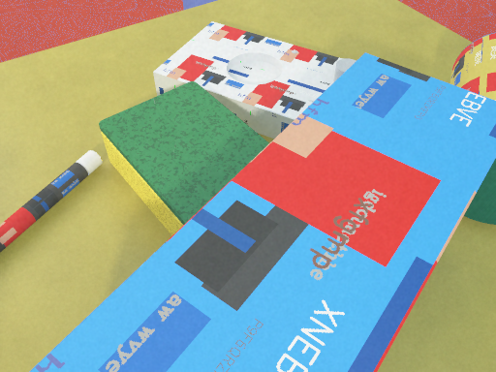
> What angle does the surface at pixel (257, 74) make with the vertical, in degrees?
90
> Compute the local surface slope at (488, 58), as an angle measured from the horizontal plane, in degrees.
34
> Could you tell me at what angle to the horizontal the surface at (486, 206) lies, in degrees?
90
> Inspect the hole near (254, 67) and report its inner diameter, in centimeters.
4
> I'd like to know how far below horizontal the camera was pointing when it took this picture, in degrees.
48
